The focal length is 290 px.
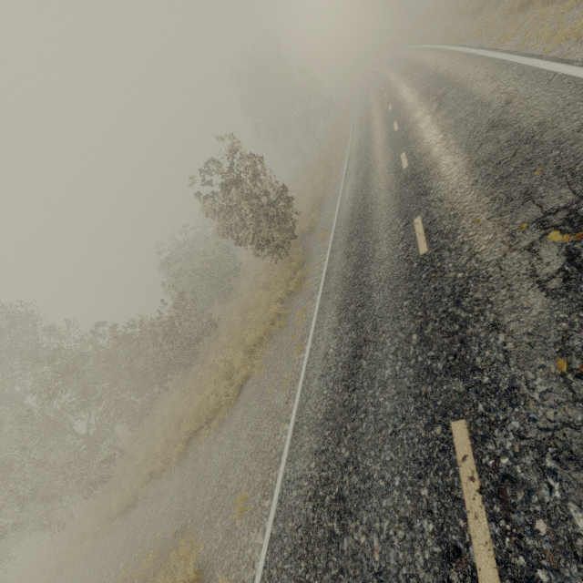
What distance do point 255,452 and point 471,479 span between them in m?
5.29

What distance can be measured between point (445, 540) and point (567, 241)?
12.3ft

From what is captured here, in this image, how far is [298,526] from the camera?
4.45 meters

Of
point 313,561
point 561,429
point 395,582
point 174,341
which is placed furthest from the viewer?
point 174,341

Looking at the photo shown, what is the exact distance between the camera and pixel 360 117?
2512cm

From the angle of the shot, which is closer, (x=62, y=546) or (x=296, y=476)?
(x=296, y=476)

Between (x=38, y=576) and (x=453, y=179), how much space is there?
28129 mm

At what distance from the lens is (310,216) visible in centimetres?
1803

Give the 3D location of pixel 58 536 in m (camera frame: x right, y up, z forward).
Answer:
(-15.82, -16.62, 19.81)

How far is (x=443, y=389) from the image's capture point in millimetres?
3805

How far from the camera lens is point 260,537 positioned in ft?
17.0

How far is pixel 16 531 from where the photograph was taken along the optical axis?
59.2 ft

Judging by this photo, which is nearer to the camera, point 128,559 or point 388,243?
point 388,243

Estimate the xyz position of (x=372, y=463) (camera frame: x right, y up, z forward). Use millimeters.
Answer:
(1108, -2361, 4008)

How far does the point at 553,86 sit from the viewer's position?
236 inches

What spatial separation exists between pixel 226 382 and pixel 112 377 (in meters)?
12.9

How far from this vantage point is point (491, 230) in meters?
4.84

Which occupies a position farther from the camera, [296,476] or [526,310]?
[296,476]

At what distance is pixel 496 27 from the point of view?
11.6 metres

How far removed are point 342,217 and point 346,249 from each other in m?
3.04

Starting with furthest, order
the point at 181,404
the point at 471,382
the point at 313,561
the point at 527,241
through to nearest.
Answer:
the point at 181,404 > the point at 527,241 > the point at 313,561 > the point at 471,382

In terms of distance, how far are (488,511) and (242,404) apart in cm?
770
